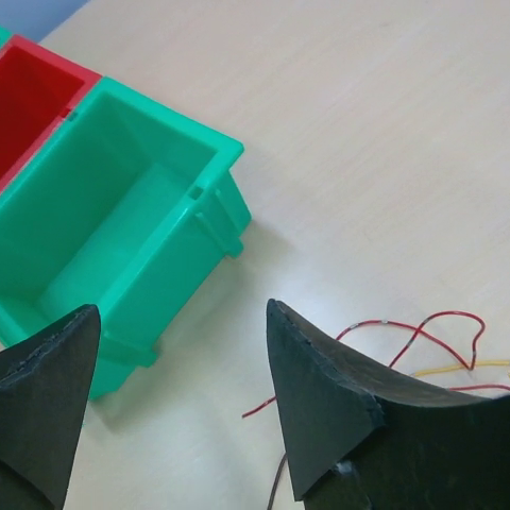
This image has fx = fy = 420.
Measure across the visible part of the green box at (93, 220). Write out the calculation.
Actual size ≈ 13.1 cm
Endpoints: (25, 166), (189, 297)
Size in pixels = sqrt((189 - 25)^2 + (297 - 166)^2) = 210 px
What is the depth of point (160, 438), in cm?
24.6
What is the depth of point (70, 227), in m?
0.303
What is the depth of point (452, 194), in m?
0.241
